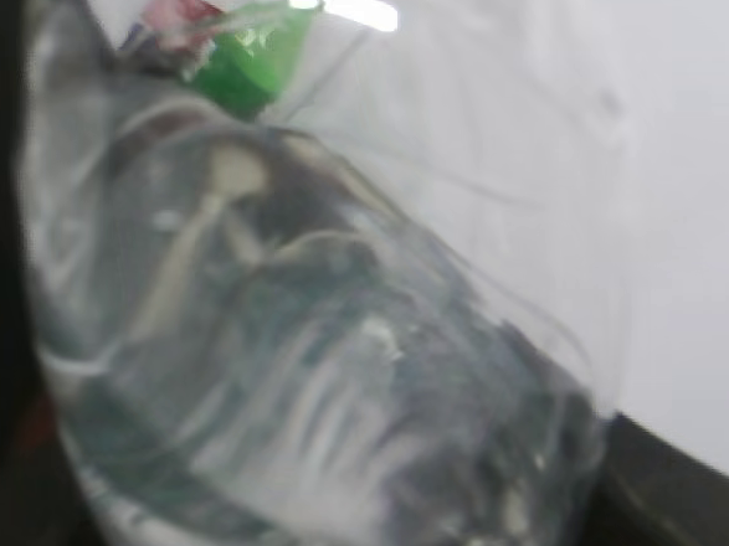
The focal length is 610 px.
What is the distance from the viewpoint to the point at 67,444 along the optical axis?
81mm

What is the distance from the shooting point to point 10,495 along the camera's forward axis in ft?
0.23

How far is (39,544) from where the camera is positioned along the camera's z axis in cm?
6.0

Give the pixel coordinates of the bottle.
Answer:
(318, 343)

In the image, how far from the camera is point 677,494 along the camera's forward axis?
0.07 metres

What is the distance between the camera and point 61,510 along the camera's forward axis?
0.07 metres
